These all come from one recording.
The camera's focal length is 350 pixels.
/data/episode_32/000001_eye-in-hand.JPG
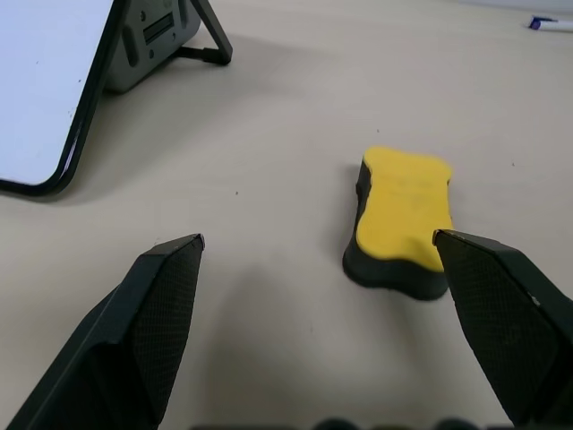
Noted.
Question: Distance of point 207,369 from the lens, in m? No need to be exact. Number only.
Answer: 0.10

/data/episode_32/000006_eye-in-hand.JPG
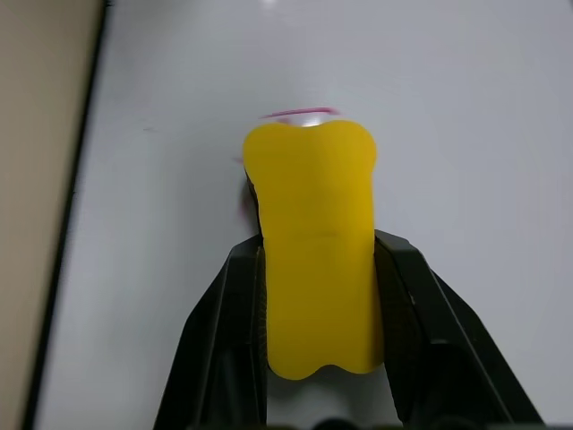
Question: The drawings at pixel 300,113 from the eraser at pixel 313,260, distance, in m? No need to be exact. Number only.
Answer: 0.06

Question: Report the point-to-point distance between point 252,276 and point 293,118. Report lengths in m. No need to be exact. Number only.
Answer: 0.07

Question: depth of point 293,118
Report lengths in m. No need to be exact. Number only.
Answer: 0.12

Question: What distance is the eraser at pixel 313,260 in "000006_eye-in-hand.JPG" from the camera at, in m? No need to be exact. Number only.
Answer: 0.09

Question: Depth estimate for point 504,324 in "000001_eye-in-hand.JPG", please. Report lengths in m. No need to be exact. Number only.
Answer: 0.07

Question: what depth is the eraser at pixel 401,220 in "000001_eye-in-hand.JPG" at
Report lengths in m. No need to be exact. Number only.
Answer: 0.13

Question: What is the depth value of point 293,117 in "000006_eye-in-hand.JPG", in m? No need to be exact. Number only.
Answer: 0.12

